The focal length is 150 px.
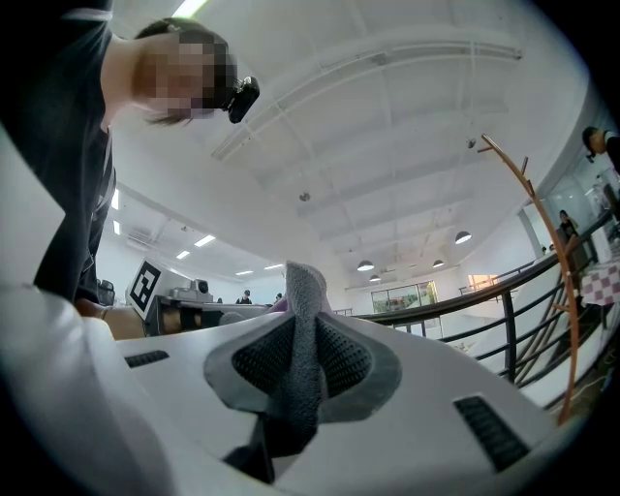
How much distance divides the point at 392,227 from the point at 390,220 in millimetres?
566

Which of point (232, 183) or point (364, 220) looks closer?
point (232, 183)

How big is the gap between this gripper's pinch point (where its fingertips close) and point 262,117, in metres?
2.47

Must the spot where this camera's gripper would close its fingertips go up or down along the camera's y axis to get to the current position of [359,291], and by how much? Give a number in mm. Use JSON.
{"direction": "down", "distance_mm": 2454}

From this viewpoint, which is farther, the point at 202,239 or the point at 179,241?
the point at 179,241

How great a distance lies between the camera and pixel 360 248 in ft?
19.12

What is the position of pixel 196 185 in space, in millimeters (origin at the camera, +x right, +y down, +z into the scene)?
(-1667, -867, 1840)

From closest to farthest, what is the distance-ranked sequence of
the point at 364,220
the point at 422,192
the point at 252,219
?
the point at 252,219
the point at 422,192
the point at 364,220

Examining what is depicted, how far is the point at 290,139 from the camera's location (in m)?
2.23

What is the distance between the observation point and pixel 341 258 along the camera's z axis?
6598 mm

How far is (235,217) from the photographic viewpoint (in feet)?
8.17

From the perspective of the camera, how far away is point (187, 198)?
172.2 cm

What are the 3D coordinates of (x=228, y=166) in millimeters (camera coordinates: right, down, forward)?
(-1442, -1416, 2353)

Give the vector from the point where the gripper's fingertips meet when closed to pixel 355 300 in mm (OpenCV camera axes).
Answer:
(2478, 2893, 6821)

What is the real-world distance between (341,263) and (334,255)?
87.7cm

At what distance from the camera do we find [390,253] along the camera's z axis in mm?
6264

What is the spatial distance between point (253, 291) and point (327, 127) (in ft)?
22.09

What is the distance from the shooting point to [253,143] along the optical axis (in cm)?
218.1

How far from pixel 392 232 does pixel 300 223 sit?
3466 mm

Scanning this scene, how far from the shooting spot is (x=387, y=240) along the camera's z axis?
17.834ft

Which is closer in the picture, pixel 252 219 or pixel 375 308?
pixel 252 219

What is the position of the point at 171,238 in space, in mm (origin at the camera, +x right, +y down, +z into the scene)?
(-5189, -146, 4511)

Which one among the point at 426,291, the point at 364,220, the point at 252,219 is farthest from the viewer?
the point at 426,291

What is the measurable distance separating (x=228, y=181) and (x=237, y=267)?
5119 mm

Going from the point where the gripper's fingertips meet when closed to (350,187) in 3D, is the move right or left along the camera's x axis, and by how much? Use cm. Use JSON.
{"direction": "right", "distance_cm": 109.6}

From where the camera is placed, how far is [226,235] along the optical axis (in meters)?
2.29

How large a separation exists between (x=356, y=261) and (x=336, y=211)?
340.9 cm
